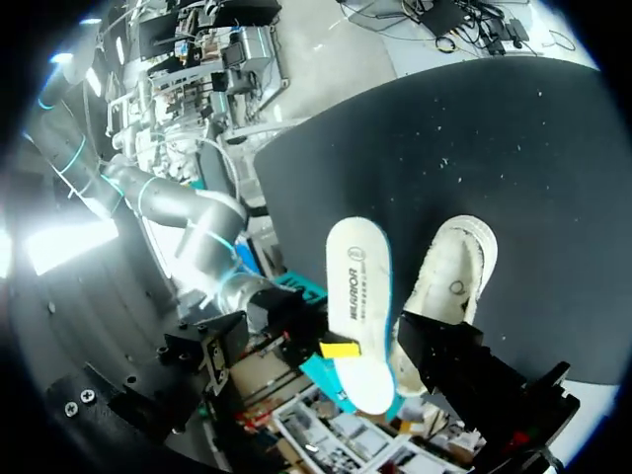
### How far is the spot at pixel (386, 198) from me, looking through this camera?
274 millimeters or so.

### Guess how far the spot at pixel (429, 371) is from the lens.
It's 69 millimeters away.

### How far back from the lens is the spot at pixel (493, 196)?
Around 155 millimeters.

### What's the as-the-crow-flies distance from the spot at pixel (493, 196) to the spot at pixel (429, 371)?
roughly 183 millimeters

### Work out how far the spot at pixel (248, 262) is from the spot at pixel (386, 198).
It comes to 1285 millimeters.

### Which is farther from the spot the photo was taken from, the spot at pixel (437, 246) or the spot at pixel (297, 173)?
The spot at pixel (297, 173) is further away.

### Check if the spot at pixel (248, 262) is closer to camera than the spot at pixel (354, 335). (yes/no)
No.

